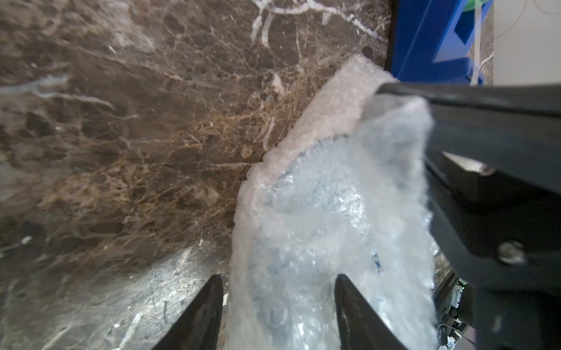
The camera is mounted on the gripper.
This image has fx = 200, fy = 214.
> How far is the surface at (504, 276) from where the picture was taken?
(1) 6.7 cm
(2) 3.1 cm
(1) 6.7 cm
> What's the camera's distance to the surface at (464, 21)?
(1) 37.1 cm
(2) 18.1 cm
(2) 18.1 cm
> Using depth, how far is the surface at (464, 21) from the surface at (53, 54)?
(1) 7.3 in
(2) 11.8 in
(2) 11.8 in
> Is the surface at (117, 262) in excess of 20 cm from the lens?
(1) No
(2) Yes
(1) No
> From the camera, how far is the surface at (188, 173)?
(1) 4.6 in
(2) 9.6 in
(1) 4.6 in
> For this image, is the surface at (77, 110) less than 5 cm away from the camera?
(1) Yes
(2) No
(2) No
